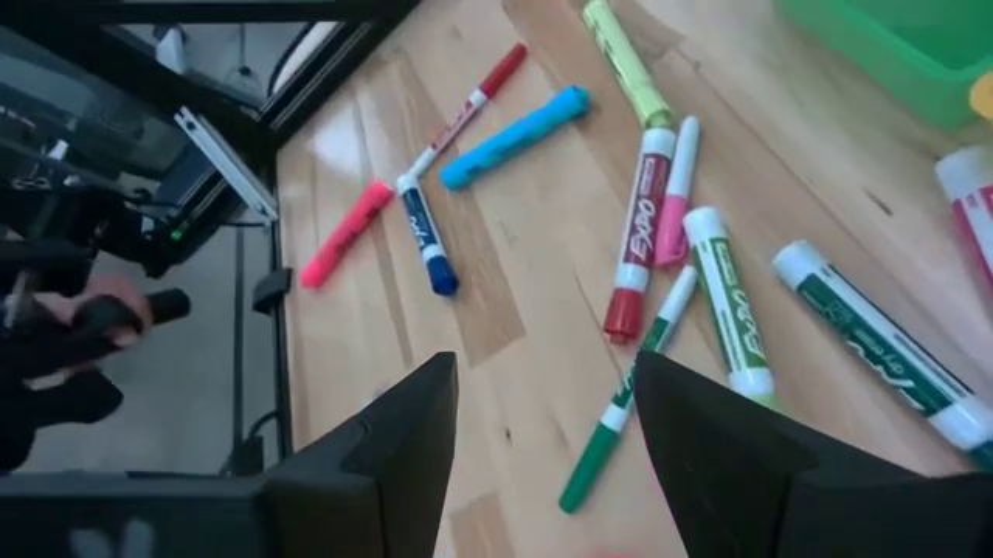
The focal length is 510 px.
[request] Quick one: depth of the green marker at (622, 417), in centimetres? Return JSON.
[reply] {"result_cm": 24.4}
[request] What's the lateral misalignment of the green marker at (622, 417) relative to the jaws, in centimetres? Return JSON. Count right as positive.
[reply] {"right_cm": 4.9}
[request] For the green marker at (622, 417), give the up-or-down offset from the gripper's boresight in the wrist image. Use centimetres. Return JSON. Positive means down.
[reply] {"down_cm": 9.1}
